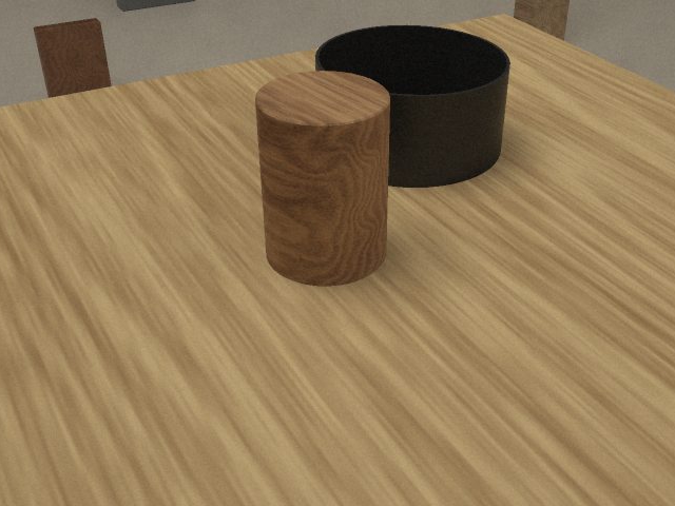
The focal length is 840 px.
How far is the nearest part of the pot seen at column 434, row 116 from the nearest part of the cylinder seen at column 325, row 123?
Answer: 4.5 centimeters
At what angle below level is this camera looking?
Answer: 34 deg
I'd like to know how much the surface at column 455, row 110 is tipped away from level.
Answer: 90 deg
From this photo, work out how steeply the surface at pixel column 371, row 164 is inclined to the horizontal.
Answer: 90 deg
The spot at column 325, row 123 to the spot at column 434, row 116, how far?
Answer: 11.9 centimeters
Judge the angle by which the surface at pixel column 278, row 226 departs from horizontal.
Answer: 90 deg
